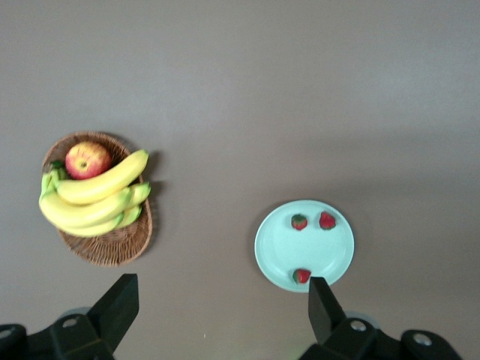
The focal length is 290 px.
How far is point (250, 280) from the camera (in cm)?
63.4
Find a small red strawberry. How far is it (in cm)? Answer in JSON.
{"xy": [327, 220], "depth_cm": 57.1}
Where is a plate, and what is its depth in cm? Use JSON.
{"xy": [286, 249], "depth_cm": 60.8}
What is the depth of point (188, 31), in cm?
53.0
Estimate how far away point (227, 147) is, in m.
0.573
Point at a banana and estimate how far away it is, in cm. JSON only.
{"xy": [91, 190], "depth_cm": 51.4}
